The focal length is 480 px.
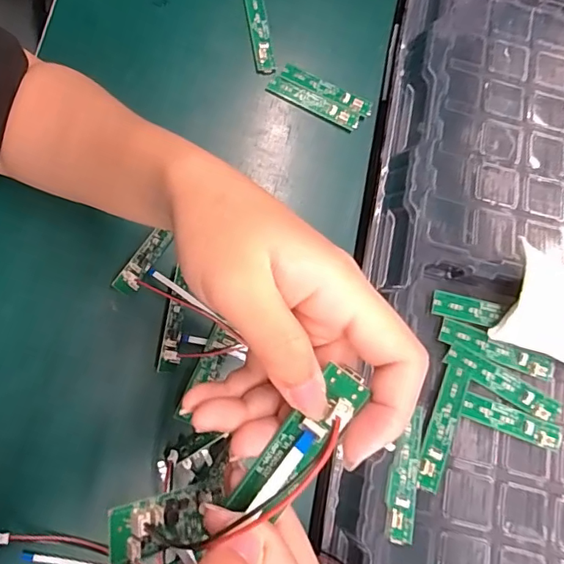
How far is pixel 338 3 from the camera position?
0.469 metres

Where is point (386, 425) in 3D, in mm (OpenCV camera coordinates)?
(32, 45, 171)

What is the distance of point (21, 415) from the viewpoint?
13.48 inches

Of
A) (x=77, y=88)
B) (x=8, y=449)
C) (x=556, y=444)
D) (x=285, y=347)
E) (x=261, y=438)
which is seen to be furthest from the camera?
(x=556, y=444)

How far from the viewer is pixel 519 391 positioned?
382mm

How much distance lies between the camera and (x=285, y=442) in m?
0.186

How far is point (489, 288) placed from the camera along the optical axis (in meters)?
0.387

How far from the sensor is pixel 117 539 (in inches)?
8.02

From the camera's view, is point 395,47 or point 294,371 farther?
point 395,47

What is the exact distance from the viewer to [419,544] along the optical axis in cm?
35.7

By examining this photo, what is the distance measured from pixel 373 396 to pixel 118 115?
19.1cm

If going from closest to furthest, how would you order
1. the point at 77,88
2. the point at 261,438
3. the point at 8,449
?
the point at 261,438
the point at 77,88
the point at 8,449

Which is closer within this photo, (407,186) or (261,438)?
(261,438)

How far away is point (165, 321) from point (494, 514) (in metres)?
0.258

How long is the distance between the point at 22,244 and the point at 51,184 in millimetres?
86

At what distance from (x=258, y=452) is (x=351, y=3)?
1.484 feet

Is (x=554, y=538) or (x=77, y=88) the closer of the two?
(x=77, y=88)

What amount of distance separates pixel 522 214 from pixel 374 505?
0.246m

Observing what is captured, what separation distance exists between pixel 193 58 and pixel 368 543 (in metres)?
0.392

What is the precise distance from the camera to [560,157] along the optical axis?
420 millimetres

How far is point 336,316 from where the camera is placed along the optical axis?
17.0cm

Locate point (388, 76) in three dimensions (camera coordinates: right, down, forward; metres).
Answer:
(0.090, -0.182, 0.416)

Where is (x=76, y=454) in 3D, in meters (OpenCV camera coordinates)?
(-0.153, 0.124, 0.347)
